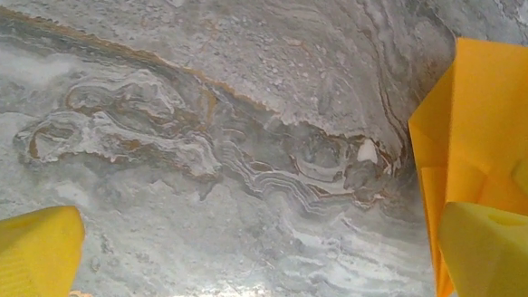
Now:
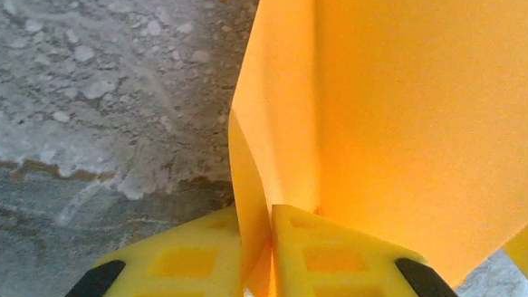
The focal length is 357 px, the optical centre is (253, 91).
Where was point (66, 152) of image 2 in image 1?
[268, 102]
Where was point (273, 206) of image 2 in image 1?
moved
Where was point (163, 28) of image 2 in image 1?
[294, 64]
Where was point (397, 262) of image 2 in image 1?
on the gripper
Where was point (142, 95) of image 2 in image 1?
[289, 86]
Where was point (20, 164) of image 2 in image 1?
[257, 103]
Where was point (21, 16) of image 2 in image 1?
[262, 58]
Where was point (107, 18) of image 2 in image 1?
[281, 60]
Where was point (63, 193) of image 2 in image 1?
[266, 116]
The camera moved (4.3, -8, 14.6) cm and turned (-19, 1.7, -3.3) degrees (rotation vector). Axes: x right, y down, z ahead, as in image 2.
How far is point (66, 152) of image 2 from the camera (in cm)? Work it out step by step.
In image 1: (268, 102)
Lens distortion: small
Corrected for the turn = (268, 102) rotated by (19, -1.7, 3.3) degrees = (261, -19)
Shift in x = 261 - 66 = 195 px
Pixels from centre = 261 - 253 = 8 px
Depth = (focal length * move right - pixels from centre * move ahead) / shift = (357 * 4.3 - 8 * 14.6) / 195 = (1535.1 - 116.8) / 195 = 1418.3 / 195 = 7.3 cm
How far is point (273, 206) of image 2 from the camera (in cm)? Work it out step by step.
In image 1: it moved, so can't triangulate
Depth by eye ~ 8.6 cm
